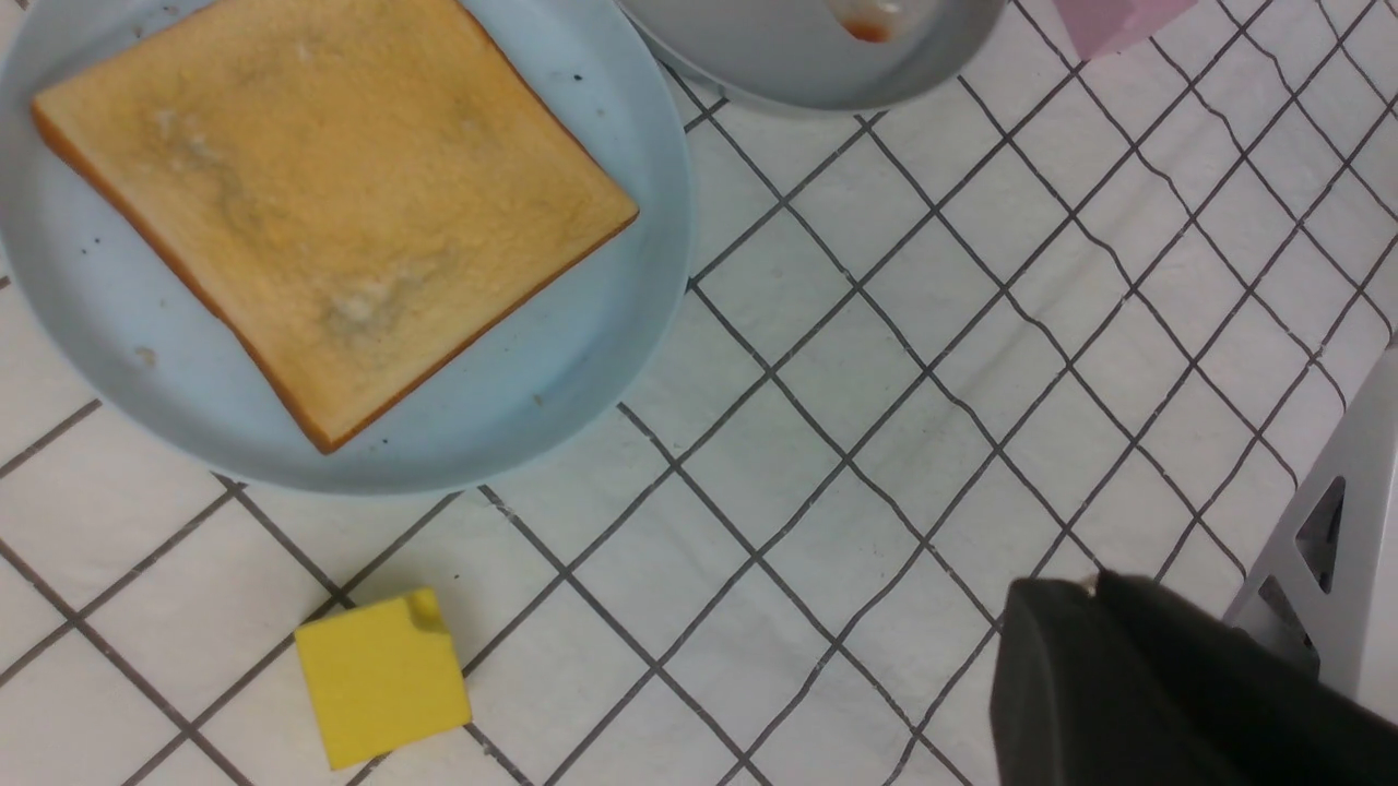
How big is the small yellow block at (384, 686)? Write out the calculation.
Physical size ≈ 3.4 cm
Endpoints: (361, 609), (403, 744)
Size in pixels = √((403 - 361)² + (744 - 609)²) = 141 px
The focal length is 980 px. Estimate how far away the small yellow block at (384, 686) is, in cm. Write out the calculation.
Depth = focal length · physical size / size in pixels = 980 · 3.4 / 141 = 23.6 cm
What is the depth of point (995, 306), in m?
0.369
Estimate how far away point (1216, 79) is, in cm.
43.5
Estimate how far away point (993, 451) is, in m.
0.355
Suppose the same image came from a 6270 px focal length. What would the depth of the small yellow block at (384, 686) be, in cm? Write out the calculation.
Depth = focal length · physical size / size in pixels = 6270 · 3.4 / 141 = 151.2 cm
